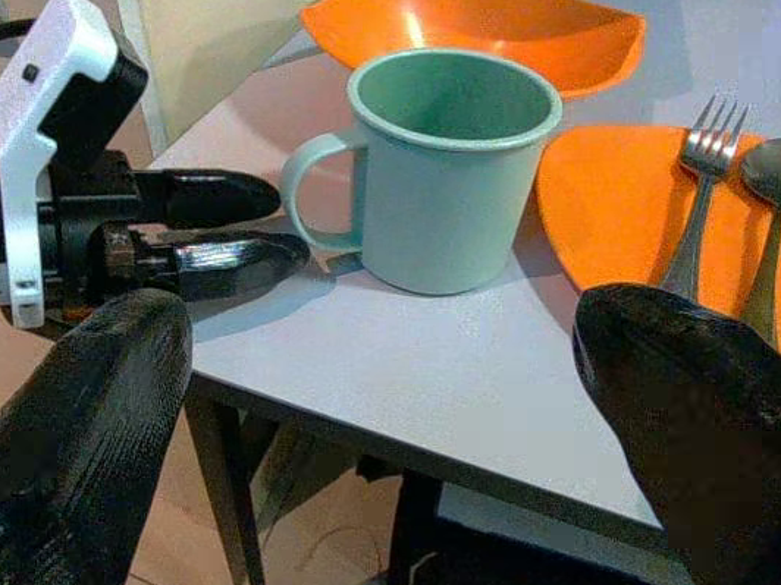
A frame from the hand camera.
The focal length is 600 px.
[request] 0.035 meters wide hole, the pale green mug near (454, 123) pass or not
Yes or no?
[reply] No
